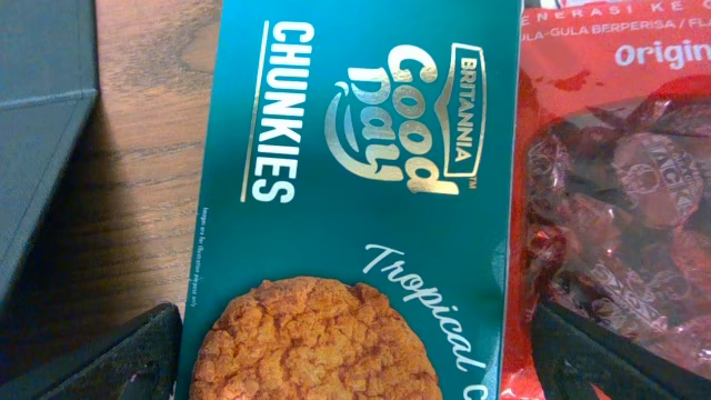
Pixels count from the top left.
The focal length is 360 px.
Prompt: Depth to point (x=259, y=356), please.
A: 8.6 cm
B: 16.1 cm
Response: A

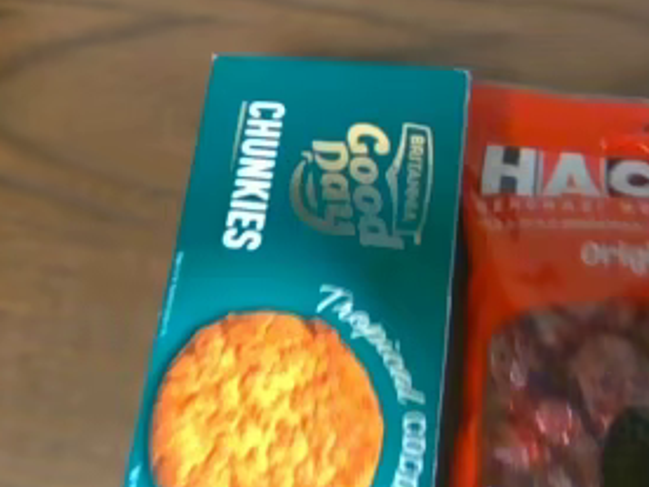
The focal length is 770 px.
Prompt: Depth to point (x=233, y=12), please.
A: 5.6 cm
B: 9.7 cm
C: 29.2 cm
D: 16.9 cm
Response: C

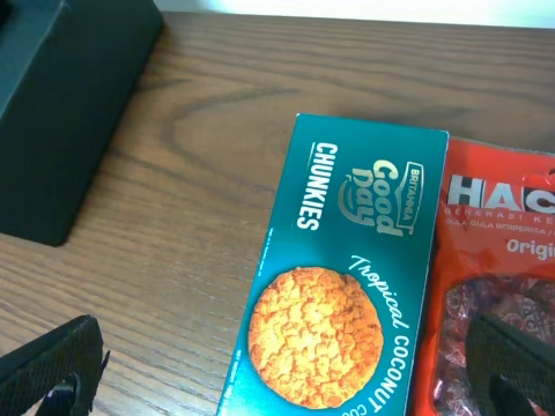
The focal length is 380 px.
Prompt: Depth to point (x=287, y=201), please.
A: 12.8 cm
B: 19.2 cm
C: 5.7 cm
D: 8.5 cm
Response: B

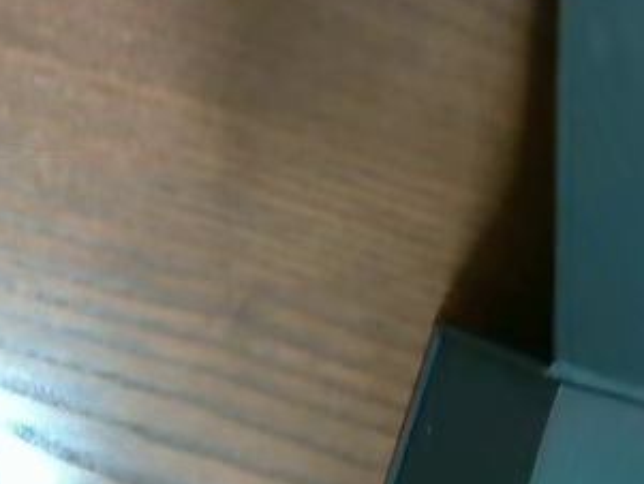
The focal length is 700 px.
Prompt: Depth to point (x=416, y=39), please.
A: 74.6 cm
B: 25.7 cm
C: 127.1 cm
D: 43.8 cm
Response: B

